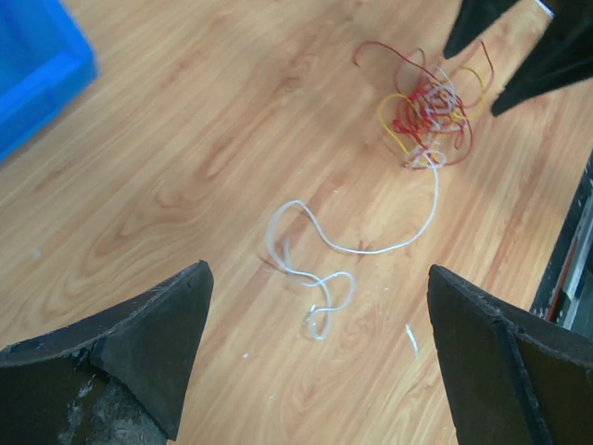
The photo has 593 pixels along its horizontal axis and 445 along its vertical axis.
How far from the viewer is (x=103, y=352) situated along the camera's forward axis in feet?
0.25

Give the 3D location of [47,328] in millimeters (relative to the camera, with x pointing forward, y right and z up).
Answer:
(295, -177, -76)

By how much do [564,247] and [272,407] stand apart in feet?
1.32

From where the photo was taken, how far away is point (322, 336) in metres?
0.35

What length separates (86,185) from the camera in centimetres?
32.7

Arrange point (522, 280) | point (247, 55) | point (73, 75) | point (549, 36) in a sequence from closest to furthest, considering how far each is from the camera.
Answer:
point (549, 36) < point (73, 75) < point (247, 55) < point (522, 280)

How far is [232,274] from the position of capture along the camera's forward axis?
0.34m

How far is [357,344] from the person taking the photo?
14.25 inches

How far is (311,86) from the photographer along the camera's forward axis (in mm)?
416

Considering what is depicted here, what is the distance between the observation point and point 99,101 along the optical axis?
346 millimetres

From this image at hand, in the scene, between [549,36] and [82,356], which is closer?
[82,356]

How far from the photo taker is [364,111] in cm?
42.9

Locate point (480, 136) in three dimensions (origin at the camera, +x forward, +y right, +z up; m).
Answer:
(0.475, 0.225, 0.105)

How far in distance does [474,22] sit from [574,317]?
0.36 meters

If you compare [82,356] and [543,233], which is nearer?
[82,356]

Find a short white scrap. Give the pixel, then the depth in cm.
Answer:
[411, 337], 38.0 cm

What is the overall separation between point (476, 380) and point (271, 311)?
0.26 metres

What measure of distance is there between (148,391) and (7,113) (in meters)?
0.26
